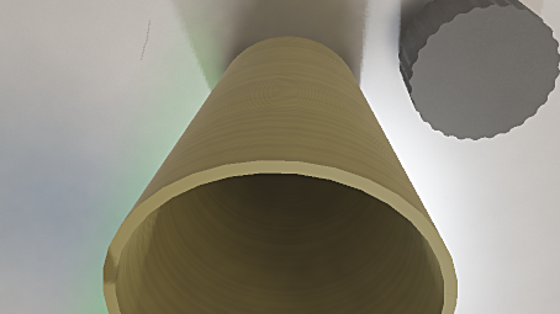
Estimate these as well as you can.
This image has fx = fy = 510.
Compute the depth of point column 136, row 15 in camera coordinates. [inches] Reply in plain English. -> 7.8 in or so.
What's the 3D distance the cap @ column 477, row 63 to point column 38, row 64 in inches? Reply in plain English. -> That's roughly 6.8 in.
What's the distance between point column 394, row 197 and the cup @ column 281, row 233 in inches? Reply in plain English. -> It's about 3.7 in.
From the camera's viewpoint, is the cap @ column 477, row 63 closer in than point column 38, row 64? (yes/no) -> yes
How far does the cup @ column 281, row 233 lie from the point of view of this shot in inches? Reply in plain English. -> About 7.7 in from the camera.
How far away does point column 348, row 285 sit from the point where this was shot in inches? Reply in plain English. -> Point column 348, row 285 sits about 6.6 in away.
